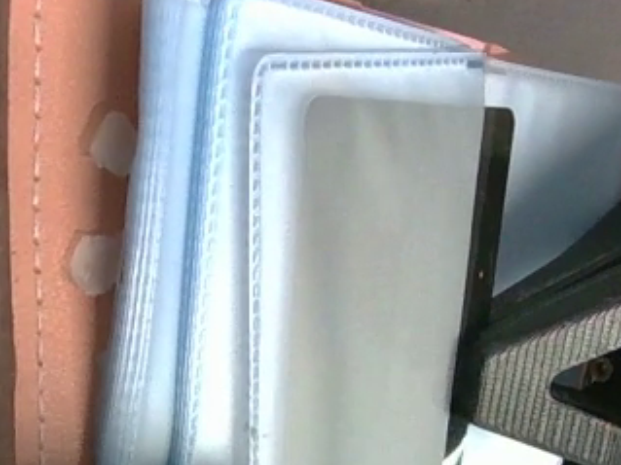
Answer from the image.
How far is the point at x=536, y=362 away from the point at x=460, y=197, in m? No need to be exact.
0.03 meters
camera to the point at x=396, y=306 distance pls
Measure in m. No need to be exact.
0.11 meters
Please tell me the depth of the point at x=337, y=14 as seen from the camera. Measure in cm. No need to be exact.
9 centimeters
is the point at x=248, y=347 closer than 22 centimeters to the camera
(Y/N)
Y
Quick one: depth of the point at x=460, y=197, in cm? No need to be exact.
12 centimeters
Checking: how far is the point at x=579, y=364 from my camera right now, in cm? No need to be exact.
15 centimeters
